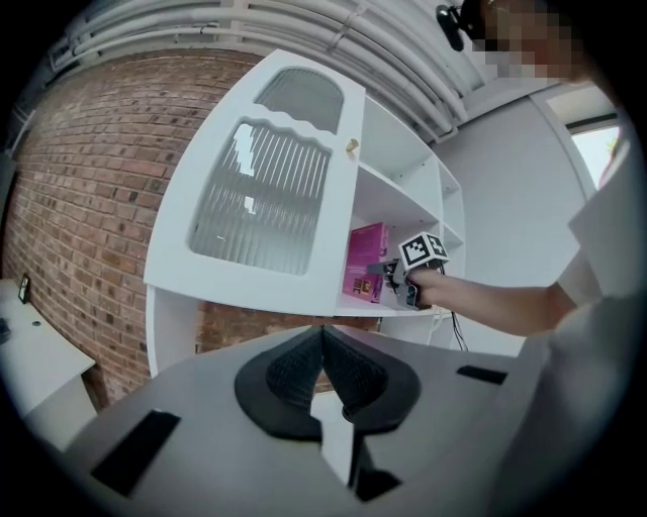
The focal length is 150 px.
camera-to-point x=241, y=144 distance: 196 millimetres.
the book at x=366, y=257 ↔ point x=268, y=218 distance: 341 millimetres.
farther of the book at x=366, y=257 and point x=419, y=248: The book at x=366, y=257.
3D dist point x=183, y=279 to point x=321, y=237: 211 millimetres.
point x=202, y=138 depth from viewpoint: 163 millimetres.
